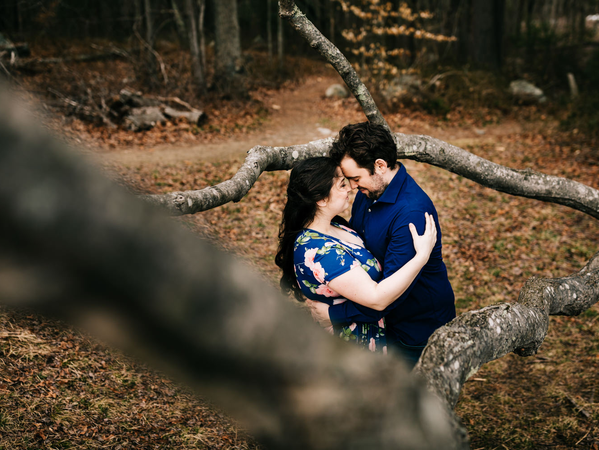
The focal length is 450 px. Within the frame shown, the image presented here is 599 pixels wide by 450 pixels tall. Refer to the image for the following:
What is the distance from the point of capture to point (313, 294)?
2.67 meters

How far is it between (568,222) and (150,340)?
9.52m

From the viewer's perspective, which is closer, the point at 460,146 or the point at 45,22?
the point at 460,146

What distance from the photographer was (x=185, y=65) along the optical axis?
14254mm

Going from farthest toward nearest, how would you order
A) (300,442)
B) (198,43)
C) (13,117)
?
(198,43) → (300,442) → (13,117)

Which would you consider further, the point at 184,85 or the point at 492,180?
the point at 184,85

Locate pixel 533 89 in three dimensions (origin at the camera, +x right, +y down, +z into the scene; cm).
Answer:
(745, -432, 1444)

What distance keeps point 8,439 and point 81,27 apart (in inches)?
948

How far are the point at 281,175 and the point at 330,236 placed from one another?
720 cm

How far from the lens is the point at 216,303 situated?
0.42m

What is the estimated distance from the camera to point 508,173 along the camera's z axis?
3.60 meters

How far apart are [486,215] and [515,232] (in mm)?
784

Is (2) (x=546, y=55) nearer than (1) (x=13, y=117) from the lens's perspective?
No

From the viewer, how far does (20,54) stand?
14.7m

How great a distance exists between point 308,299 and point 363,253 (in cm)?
46

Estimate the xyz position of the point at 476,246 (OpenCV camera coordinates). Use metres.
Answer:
(3.08, 0.37, 7.87)

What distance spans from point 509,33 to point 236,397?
99.7 ft

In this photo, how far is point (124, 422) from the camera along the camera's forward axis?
3.30 m

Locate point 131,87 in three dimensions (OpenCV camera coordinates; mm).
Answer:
(-4784, -3902, 12614)

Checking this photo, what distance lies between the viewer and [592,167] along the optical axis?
33.0 feet

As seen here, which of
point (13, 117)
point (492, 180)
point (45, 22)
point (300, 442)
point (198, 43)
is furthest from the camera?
point (45, 22)

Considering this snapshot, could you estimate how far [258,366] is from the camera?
439mm

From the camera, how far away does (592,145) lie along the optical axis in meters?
11.0
